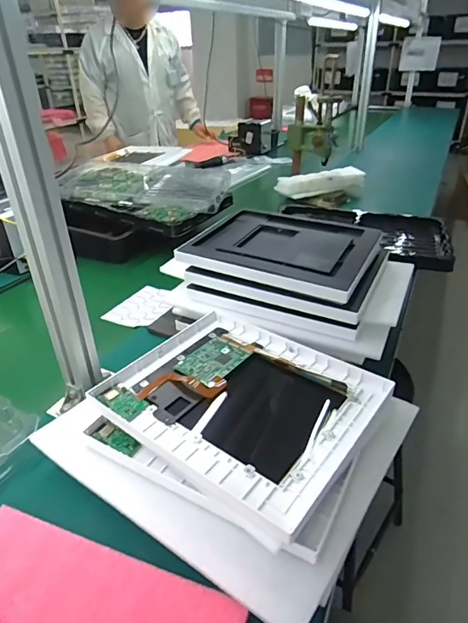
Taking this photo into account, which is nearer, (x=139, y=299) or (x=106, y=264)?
(x=139, y=299)

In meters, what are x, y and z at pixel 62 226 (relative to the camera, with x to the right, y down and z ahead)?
(-0.211, -0.104, 0.526)

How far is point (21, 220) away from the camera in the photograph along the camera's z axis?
0.505 meters

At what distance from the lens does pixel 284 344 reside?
0.632 m

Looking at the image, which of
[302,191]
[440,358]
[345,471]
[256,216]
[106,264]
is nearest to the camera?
[345,471]

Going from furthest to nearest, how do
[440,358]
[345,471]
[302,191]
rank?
[440,358]
[302,191]
[345,471]

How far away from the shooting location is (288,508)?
0.417 meters

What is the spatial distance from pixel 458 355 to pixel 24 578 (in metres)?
1.921

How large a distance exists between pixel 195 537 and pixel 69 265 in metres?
0.353

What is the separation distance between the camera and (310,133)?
1428 millimetres

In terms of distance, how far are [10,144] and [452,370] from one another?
6.340 ft

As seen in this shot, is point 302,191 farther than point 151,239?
Yes

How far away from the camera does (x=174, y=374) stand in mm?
585

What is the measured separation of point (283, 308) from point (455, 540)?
1117 mm

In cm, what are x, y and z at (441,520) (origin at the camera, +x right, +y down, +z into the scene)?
(64.3, 64.8, 132.8)

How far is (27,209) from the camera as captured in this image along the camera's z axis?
1.591 feet

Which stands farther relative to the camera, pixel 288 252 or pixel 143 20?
pixel 143 20

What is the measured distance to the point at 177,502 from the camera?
45.0cm

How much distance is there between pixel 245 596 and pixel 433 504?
3.915 ft

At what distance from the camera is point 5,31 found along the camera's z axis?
1.351 feet

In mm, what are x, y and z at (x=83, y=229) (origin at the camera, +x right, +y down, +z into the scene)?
(-364, -199, 1039)

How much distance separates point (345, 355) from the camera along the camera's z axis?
667 mm

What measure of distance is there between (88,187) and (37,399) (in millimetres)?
614
